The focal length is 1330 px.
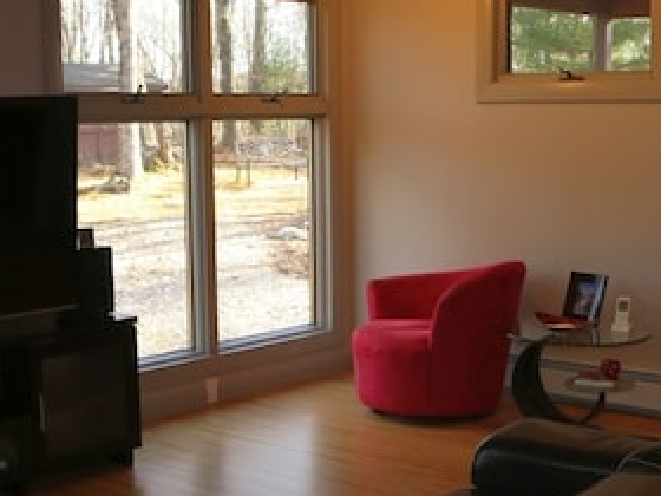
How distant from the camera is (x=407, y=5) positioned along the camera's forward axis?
24.0 ft

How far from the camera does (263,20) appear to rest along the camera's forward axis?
23.3ft

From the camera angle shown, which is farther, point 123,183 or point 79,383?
point 123,183

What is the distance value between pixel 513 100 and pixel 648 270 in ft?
3.72

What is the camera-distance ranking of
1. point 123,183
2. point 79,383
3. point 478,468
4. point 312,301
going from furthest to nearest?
1. point 312,301
2. point 123,183
3. point 79,383
4. point 478,468

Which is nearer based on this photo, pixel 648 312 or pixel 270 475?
pixel 270 475

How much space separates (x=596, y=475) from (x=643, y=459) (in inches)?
21.0

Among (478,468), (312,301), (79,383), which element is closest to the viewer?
(478,468)

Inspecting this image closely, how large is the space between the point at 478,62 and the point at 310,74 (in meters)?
0.96

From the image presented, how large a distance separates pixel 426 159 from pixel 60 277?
251 centimetres

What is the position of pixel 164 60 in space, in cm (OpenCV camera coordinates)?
(-81, -91, 654)

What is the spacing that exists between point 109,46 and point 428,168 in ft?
6.46

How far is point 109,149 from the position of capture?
20.7 ft

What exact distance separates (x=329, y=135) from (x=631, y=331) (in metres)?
2.16

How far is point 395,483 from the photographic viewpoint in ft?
17.8

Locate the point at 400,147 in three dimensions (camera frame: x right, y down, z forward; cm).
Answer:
(39, -55, 746)

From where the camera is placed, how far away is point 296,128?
7.43m

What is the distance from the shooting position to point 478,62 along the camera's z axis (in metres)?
7.07

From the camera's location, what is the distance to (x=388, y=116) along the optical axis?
7481mm

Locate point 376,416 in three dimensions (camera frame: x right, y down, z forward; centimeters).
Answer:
(23, 83, 653)

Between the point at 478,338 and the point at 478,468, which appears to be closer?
the point at 478,468

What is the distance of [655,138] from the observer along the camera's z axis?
649 centimetres

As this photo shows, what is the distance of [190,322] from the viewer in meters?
6.85
